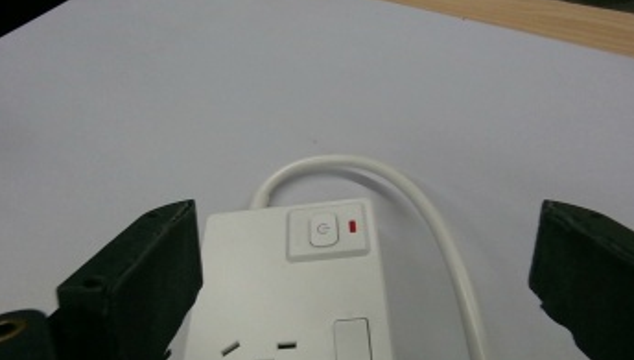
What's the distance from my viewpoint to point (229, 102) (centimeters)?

Roughly 30 cm.

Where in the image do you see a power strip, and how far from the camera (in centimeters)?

(284, 322), 16 cm

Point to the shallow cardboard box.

I'd need a view that shows the shallow cardboard box, and this one doesn't.

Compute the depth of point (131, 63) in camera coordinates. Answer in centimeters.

Depth: 35 cm.

